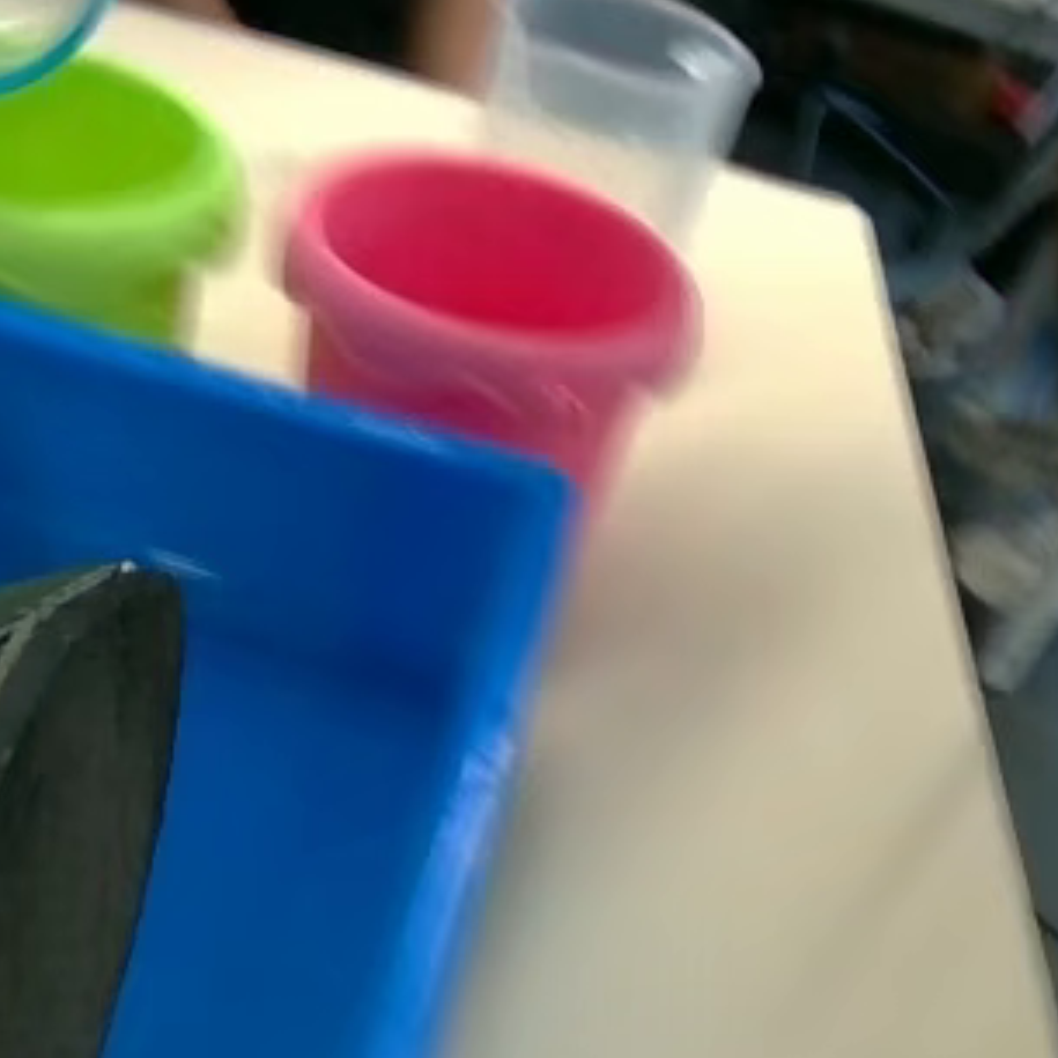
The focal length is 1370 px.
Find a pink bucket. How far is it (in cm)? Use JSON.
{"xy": [497, 359], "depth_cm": 30.3}
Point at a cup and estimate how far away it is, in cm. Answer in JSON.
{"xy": [622, 91], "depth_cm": 43.8}
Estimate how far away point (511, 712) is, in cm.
25.9
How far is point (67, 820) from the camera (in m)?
0.073
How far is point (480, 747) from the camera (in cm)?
24.7
